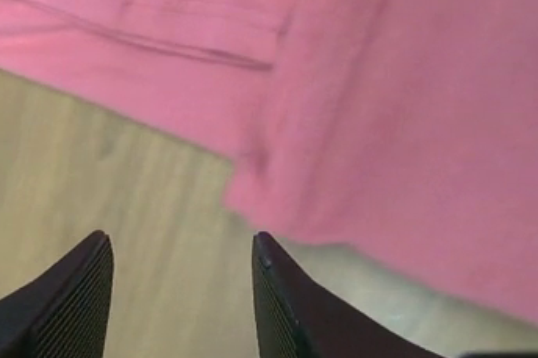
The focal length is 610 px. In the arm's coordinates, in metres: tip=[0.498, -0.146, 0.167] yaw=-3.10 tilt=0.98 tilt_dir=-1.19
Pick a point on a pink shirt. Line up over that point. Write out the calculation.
Pink shirt: at (482, 69)
Where the gripper would land: (333, 208)
Gap right in the image ≈ 0.062 m
Gap up in the image ≈ 0.057 m
Image right, in the arm's axes = (cos(yaw), sin(yaw)) = (cos(-3.10), sin(-3.10)) = (-0.999, -0.042)
Image up, in the arm's axes = (-sin(yaw), cos(yaw)) = (0.042, -0.999)
Move = gap right × image right + gap up × image up = 0.062 × (-0.999, -0.042) + 0.057 × (0.042, -0.999) = (-0.060, -0.060) m
Target = tip + move = (0.498, -0.146) + (-0.060, -0.060) = (0.438, -0.206) m
Length of the move = √((-0.060)² + (-0.060)²) = 0.085 m
Lined up already (within 0.02 m)? 0.085 ≥ 0.02, so no
